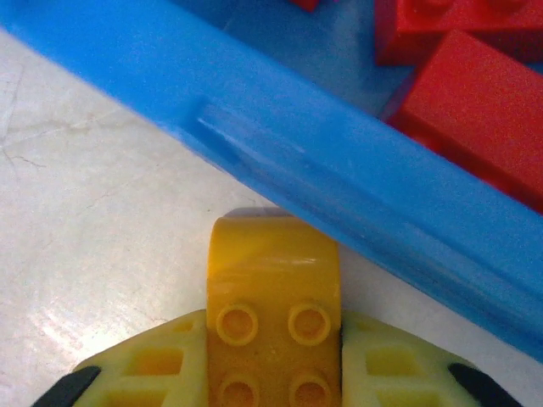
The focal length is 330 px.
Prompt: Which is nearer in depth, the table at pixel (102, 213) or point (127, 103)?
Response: Point (127, 103).

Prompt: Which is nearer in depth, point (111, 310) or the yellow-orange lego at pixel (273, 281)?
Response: The yellow-orange lego at pixel (273, 281).

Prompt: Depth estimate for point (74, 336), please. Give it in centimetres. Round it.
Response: About 10 cm.

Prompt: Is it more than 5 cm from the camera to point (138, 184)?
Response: Yes.

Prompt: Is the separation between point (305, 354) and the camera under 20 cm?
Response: Yes.

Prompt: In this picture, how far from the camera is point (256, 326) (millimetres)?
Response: About 73 mm.

